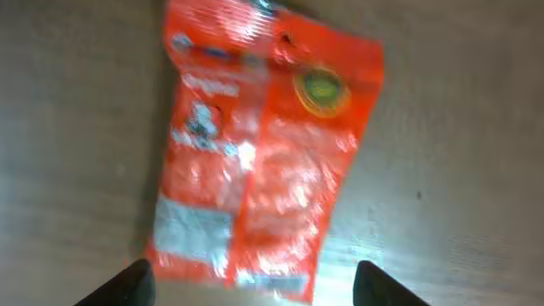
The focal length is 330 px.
> The point at <103, 55> — depth, in mm? Roughly is fine. Number only.
170
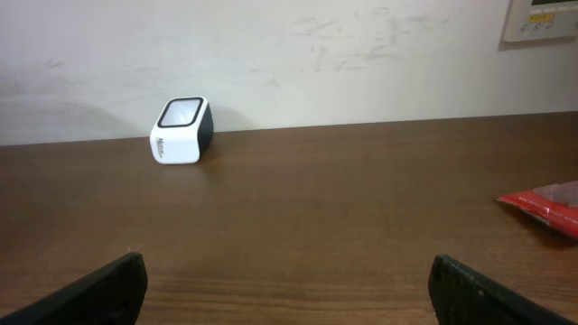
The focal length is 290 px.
> The point at <457, 275> — depth, in mm? Roughly is fine. Number only.
80
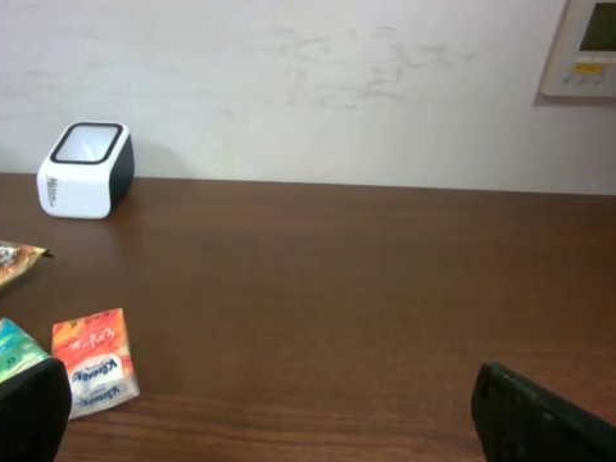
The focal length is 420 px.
> The point at <238, 184> — depth, in mm? Roughly is fine. Number only.
618
